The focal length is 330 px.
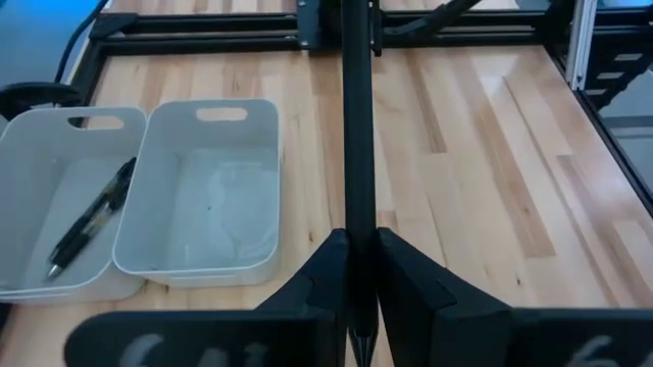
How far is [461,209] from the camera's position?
15.74 inches

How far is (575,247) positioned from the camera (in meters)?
0.381

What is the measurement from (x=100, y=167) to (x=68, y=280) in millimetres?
137

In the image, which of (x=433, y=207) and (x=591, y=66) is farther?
(x=591, y=66)

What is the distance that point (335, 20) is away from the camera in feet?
1.675

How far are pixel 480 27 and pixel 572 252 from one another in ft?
1.314

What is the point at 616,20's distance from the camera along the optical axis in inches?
22.68

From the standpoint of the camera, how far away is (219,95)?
47.7cm

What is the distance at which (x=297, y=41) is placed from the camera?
20.56 inches

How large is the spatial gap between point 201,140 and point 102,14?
0.325m

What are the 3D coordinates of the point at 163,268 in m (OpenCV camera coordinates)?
(-0.176, 0.086, 0.347)

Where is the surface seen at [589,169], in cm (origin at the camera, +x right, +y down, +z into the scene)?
(34.6, -2.3, 43.7)

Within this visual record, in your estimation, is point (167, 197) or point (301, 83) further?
point (301, 83)

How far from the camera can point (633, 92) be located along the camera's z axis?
1.815ft

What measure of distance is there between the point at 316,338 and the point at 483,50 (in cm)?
62.4

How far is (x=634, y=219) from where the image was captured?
1.319 feet

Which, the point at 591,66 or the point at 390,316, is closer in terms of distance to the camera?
the point at 390,316
